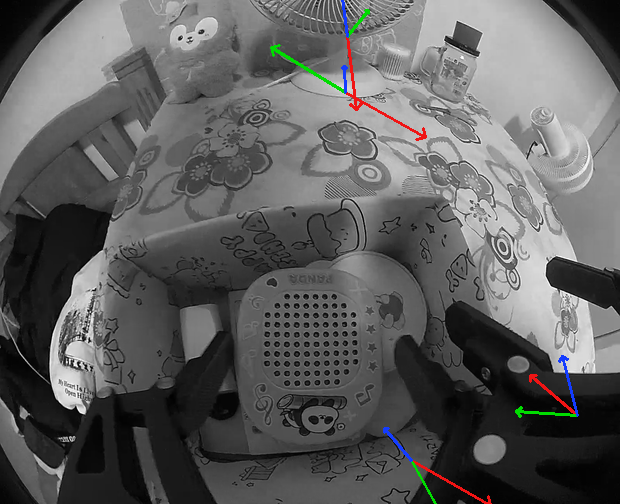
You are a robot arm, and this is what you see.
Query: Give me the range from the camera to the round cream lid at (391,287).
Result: 13.6 cm
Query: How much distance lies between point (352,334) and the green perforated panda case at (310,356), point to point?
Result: 2.4 cm
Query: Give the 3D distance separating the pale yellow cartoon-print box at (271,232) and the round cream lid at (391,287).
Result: 7.6 cm
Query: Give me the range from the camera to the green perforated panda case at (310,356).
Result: 10.8 cm
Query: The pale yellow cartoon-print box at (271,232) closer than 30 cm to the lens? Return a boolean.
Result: true
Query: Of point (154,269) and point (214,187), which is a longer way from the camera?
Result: point (214,187)
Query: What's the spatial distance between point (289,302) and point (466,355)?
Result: 8.3 cm
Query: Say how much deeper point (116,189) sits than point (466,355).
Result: 43.3 cm
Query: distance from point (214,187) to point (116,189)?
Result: 56.5 cm
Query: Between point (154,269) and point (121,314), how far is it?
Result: 3.5 cm
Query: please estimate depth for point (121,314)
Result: 9.7 cm
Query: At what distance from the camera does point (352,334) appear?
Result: 11.5 cm
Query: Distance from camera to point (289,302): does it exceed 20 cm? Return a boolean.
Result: false
